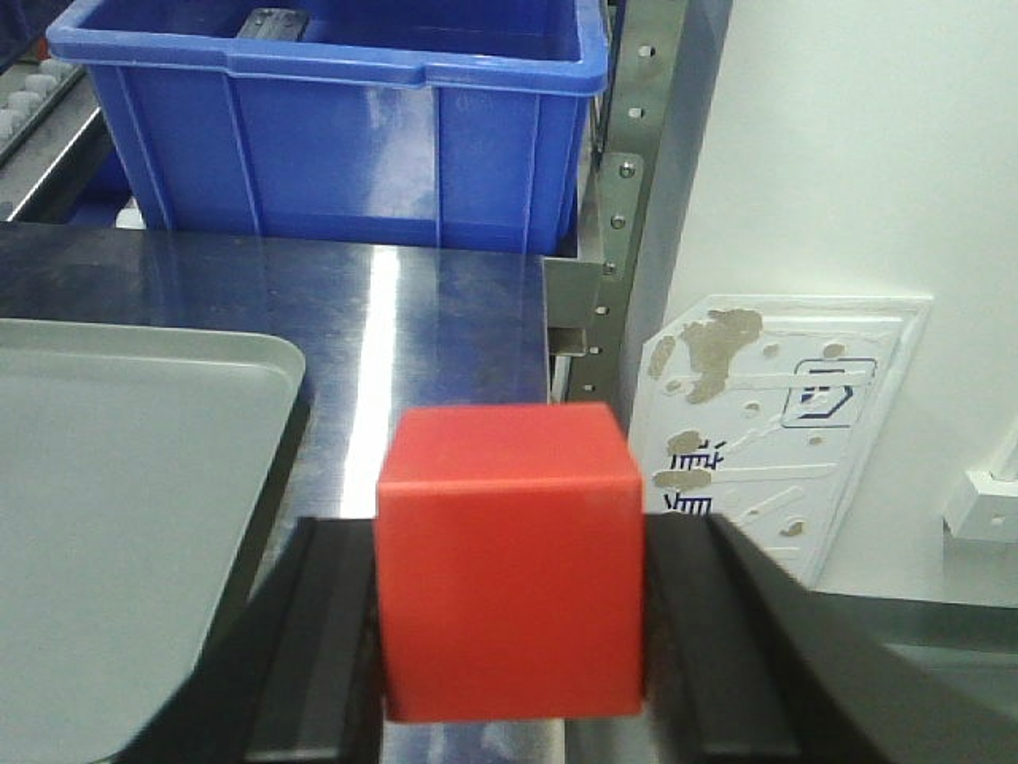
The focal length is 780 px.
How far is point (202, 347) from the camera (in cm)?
43.9
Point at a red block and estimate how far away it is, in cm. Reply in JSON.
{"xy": [511, 526], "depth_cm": 9.6}
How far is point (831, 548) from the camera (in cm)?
107.8
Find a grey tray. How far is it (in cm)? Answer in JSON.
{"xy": [139, 430], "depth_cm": 39.6}
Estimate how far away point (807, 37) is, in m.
0.716
